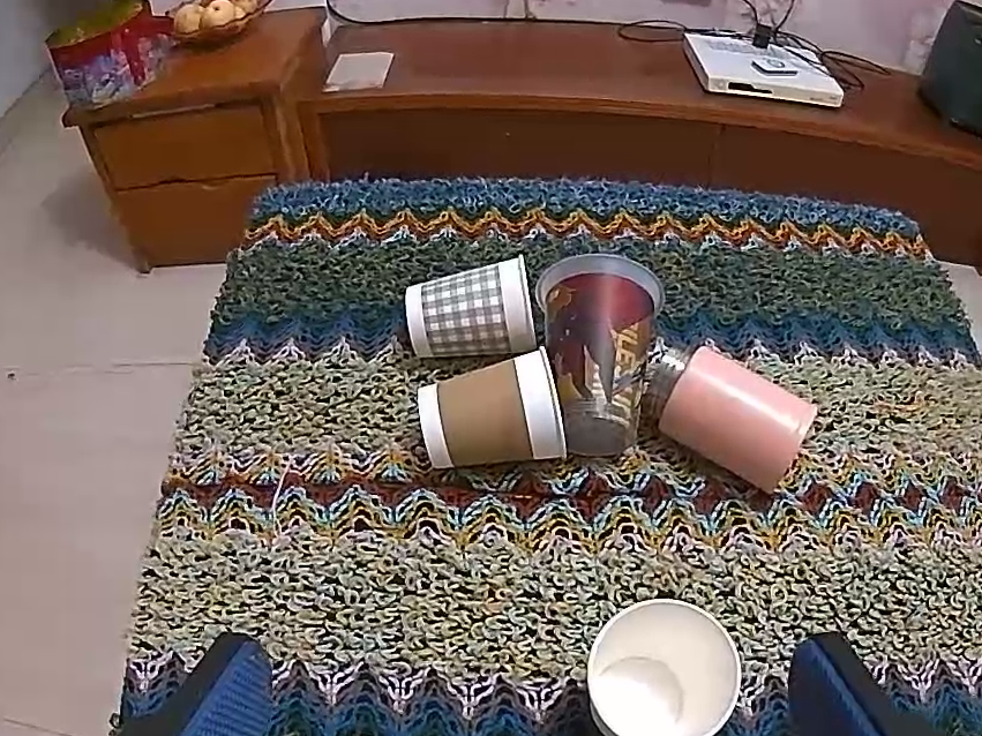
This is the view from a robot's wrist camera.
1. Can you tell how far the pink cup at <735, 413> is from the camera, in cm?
42.4 cm
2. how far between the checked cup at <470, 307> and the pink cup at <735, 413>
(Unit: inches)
7.4 in
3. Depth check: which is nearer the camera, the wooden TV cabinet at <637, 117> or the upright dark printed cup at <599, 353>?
the upright dark printed cup
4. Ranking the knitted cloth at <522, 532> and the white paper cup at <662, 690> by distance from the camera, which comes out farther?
the knitted cloth
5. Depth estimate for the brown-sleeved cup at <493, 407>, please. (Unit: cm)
42.0 cm
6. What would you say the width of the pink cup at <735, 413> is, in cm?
6.6 cm
